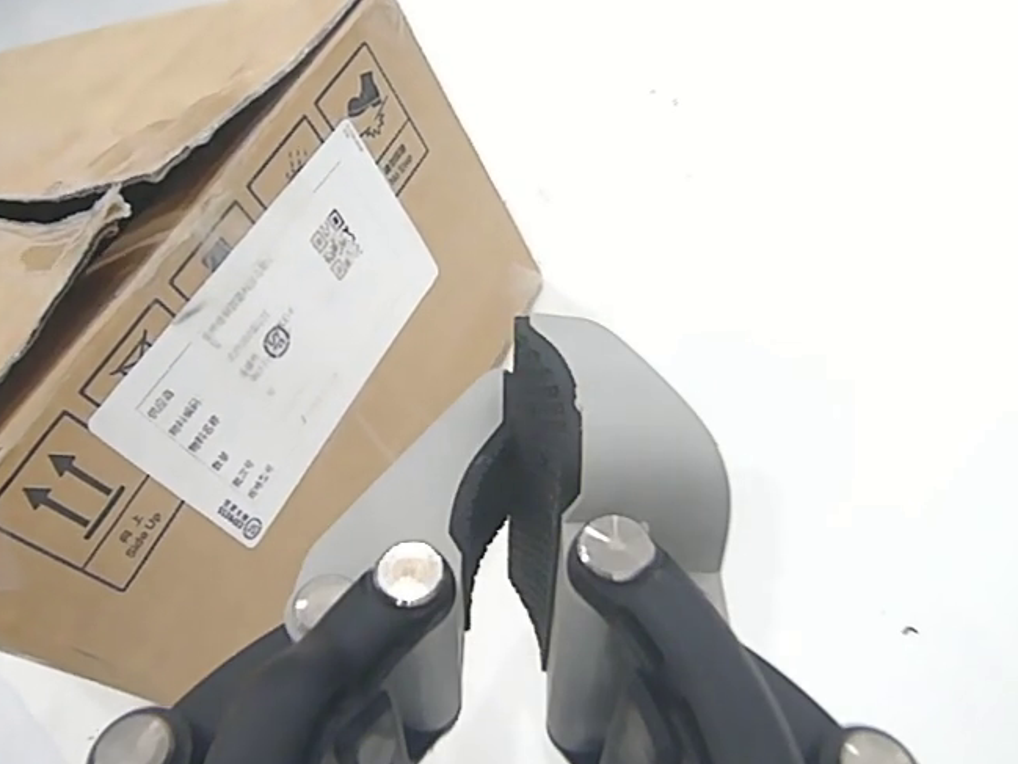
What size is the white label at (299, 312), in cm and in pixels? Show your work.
True size ≈ 12.4 cm
Endpoints: (168, 488), (391, 190)
Size in the image = √((391 - 168)² + (488 - 190)²) = 372 px
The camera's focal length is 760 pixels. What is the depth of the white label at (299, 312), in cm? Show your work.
Depth = focal length · true size / size in the image = 760 · 12.4 / 372 = 25.3 cm
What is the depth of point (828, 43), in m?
0.400
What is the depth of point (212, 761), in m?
0.067
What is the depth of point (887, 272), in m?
0.302
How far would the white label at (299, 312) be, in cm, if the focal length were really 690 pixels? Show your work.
Depth = focal length · true size / size in the image = 690 · 12.4 / 372 = 23.0 cm
